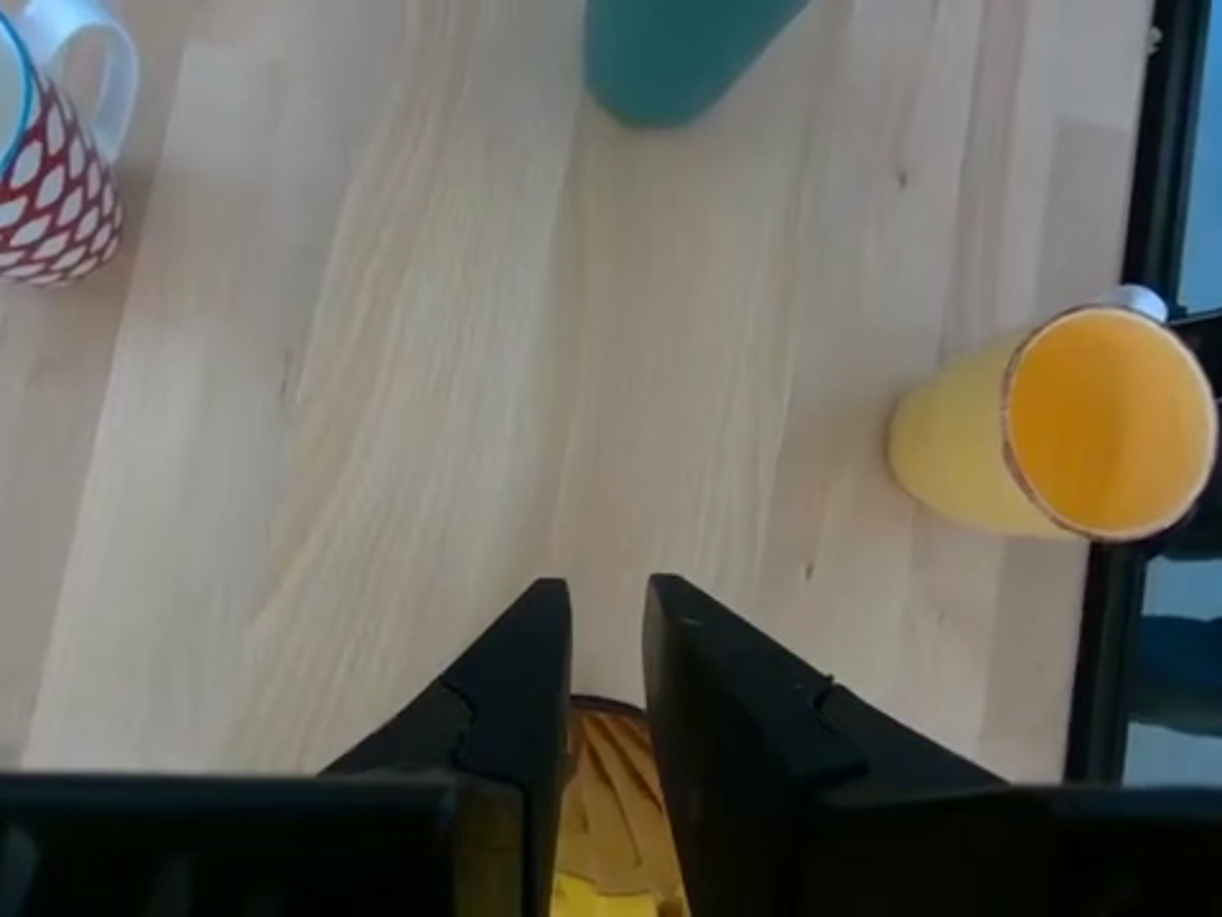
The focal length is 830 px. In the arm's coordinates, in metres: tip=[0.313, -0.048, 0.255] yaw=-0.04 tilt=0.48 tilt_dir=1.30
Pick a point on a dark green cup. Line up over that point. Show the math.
Dark green cup: at (675, 49)
Spot straight below the gripper: (481, 577)
Gap right in the picture ≈ 0.070 m
Gap up in the picture ≈ 0.207 m
Picture right, in the arm's axes = (cos(yaw), sin(yaw)) = (cos(-0.04), sin(-0.04)) = (0.999, -0.040)
Picture up, in the arm's axes = (-sin(yaw), cos(yaw)) = (0.040, 0.999)
Move = gap right × picture right + gap up × picture up = 0.070 × (0.999, -0.040) + 0.207 × (0.040, 0.999) = (0.078, 0.204) m
Goal = tip + move = (0.313, -0.048) + (0.078, 0.204) = (0.391, 0.156) m
Length of the move = √(0.078² + 0.204²) = 0.218 m
Lined up before the move (within 0.02 m)? 0.218 ≥ 0.02, so no
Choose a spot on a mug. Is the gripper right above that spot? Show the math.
Mug: at (1055, 441)
Spot straight below the gripper: (481, 577)
Gap right in the picture ≈ 0.238 m
Gap up in the picture ≈ 0.058 m
Picture right, in the arm's axes = (cos(yaw), sin(yaw)) = (cos(-0.04), sin(-0.04)) = (0.999, -0.040)
Picture up, in the arm's axes = (-sin(yaw), cos(yaw)) = (0.040, 0.999)
Move = gap right × picture right + gap up × picture up = 0.238 × (0.999, -0.040) + 0.058 × (0.040, 0.999) = (0.240, 0.048) m
Goal = tip + move = (0.313, -0.048) + (0.240, 0.048) = (0.553, 0.000) m
Length of the move = √(0.240² + 0.048²) = 0.245 m
Lined up (within 0.02 m)? 0.245 ≥ 0.02, so no
